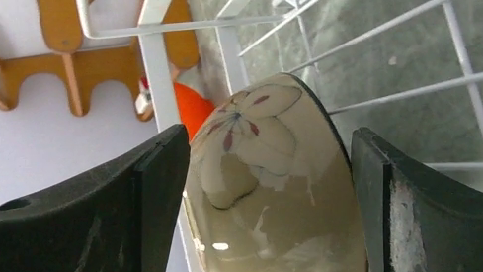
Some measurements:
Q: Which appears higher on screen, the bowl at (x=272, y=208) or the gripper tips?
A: the gripper tips
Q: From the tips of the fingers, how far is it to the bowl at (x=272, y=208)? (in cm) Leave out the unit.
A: 2.9
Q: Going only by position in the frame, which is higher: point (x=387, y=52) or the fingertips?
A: point (x=387, y=52)
